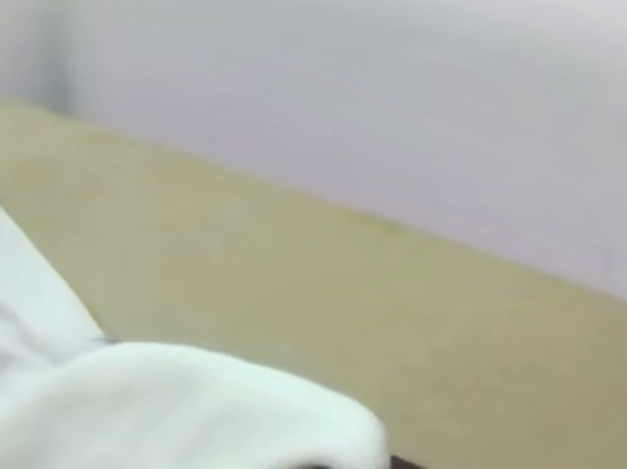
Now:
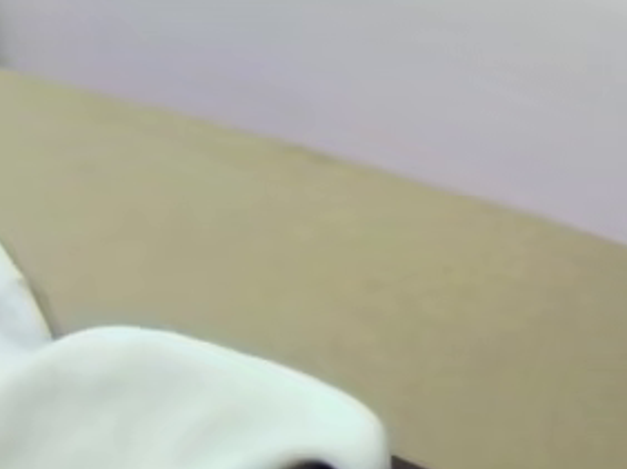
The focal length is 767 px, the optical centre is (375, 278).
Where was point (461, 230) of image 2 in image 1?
[524, 303]
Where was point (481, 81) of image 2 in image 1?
[546, 157]
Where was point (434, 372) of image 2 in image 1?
[496, 441]
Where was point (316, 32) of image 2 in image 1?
[388, 102]
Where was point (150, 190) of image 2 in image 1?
[223, 250]
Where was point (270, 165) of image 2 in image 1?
[340, 232]
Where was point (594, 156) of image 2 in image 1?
out of view
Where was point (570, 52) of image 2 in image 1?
out of view
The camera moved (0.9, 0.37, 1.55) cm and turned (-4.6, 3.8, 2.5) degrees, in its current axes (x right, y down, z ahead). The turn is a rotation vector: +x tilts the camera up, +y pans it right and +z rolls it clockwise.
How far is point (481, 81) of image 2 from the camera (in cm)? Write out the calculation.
Same point in image 1: (546, 157)
Lens distortion: too large to triangulate
Depth ≈ 53.9 cm
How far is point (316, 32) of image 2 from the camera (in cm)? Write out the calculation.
Same point in image 1: (388, 102)
Lens distortion: too large to triangulate
Depth ≈ 57.3 cm
